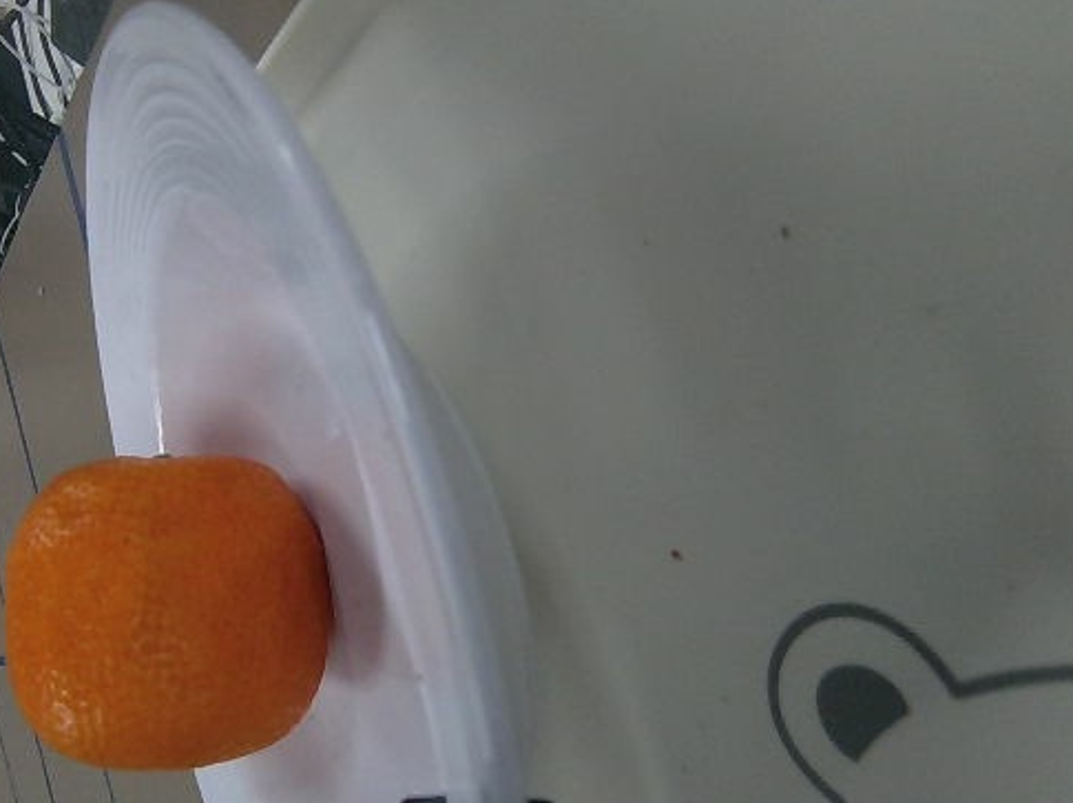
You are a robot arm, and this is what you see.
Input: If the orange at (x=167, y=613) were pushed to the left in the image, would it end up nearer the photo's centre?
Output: no
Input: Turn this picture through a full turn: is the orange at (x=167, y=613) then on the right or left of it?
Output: left
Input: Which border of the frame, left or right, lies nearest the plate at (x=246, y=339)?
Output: left
